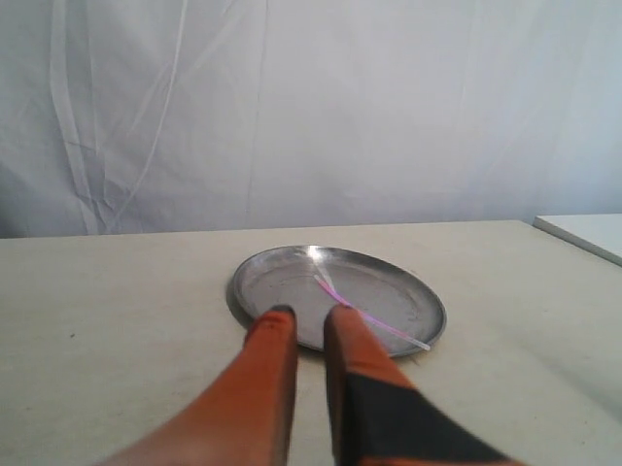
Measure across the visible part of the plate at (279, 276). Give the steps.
True span ≈ 25.5 cm
Opposite edges: (233, 291), (443, 307)
Span in the image = sqrt((443 - 233)^2 + (307 - 291)^2) = 211 px
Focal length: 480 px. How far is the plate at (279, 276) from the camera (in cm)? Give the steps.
Depth = focal length * true span / span in the image = 480 * 25.5 / 211 = 58.0 cm
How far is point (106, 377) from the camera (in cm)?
40.1
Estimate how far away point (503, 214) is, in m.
1.155
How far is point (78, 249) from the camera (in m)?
0.601
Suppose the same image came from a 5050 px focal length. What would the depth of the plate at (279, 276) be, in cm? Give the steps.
Depth = focal length * true span / span in the image = 5050 * 25.5 / 211 = 610.3 cm
